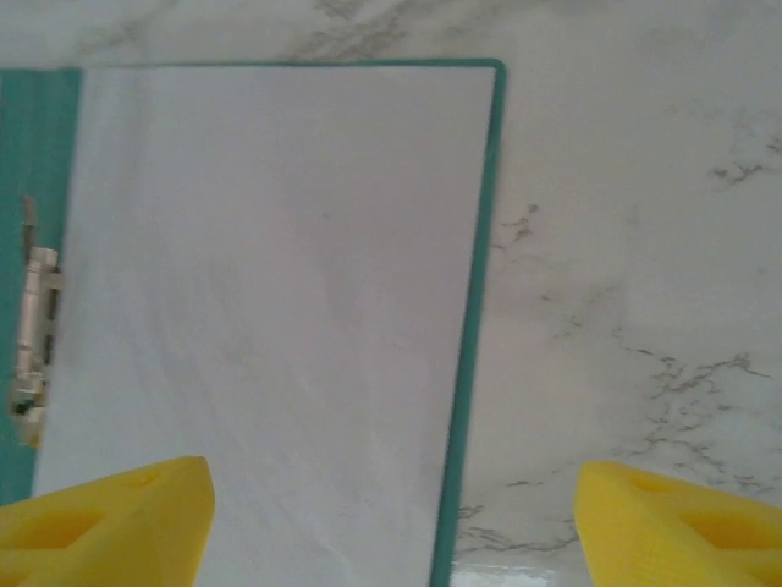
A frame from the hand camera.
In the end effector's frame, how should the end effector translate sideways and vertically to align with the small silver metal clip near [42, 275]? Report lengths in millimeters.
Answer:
190 mm left, 24 mm down
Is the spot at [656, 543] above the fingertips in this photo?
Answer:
no
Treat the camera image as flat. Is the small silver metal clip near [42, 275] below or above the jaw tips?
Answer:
above
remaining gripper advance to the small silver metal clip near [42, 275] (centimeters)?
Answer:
16.6 cm
